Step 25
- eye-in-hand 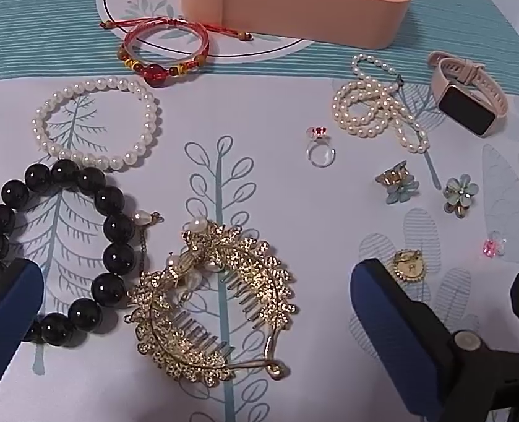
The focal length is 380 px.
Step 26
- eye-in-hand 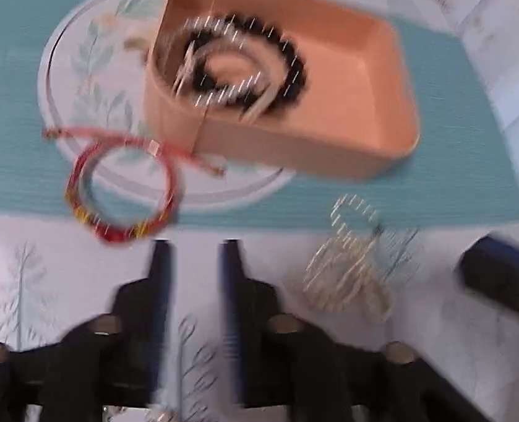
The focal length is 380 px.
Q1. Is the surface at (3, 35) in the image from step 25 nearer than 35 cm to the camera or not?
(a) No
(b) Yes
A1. b

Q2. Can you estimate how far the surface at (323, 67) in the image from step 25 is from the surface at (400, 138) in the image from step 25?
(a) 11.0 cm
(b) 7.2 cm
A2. b

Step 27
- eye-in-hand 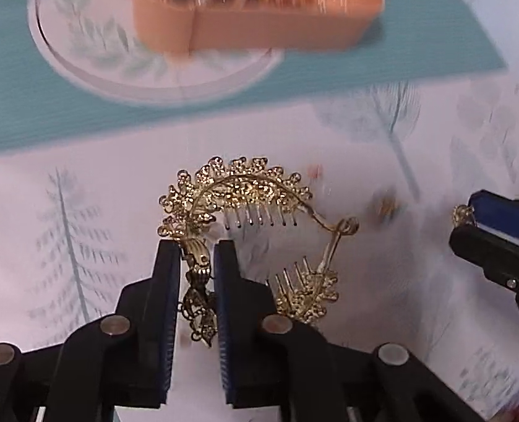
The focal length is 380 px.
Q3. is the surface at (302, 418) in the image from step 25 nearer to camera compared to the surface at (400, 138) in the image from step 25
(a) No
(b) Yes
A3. b

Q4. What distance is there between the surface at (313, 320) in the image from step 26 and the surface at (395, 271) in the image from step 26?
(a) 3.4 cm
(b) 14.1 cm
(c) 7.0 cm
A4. c

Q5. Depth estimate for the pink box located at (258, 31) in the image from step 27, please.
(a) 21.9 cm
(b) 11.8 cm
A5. a

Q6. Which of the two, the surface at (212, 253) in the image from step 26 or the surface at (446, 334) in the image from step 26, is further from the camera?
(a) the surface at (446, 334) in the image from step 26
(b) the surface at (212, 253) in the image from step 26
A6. a

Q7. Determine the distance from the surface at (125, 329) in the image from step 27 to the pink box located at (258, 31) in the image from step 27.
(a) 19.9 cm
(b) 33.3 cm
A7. a

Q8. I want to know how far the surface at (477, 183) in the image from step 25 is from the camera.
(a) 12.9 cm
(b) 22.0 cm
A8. b

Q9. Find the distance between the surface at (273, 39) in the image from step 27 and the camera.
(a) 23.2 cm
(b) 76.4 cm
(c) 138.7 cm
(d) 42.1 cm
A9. a

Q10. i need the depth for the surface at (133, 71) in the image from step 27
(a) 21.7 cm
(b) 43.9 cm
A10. a

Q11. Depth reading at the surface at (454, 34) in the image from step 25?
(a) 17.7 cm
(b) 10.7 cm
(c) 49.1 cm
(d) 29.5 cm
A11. d

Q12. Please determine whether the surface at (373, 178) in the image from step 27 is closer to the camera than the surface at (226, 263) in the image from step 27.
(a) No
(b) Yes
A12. a

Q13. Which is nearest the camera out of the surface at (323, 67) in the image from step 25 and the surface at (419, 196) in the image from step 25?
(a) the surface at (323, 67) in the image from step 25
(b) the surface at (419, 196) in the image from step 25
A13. b

